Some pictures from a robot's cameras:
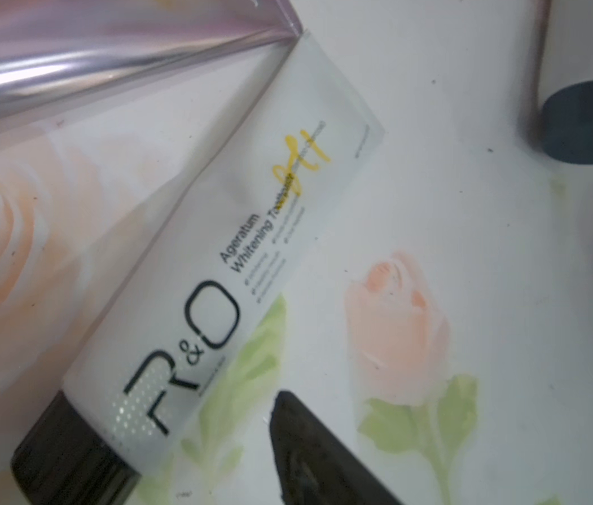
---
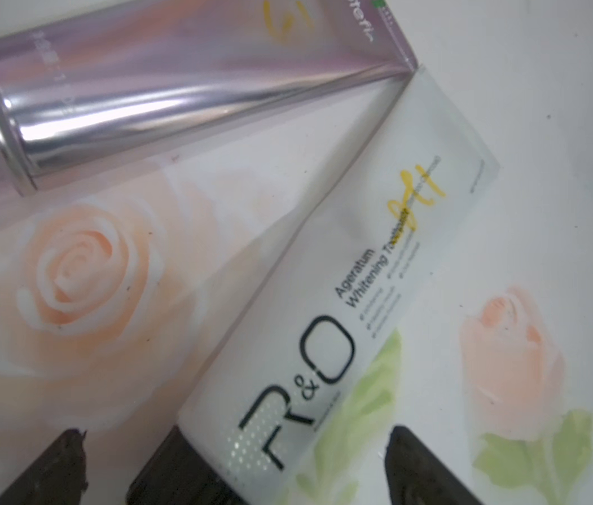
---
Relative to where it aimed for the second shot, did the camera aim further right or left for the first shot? Right.
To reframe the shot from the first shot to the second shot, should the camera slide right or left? Left.
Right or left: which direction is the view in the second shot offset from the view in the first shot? Left.
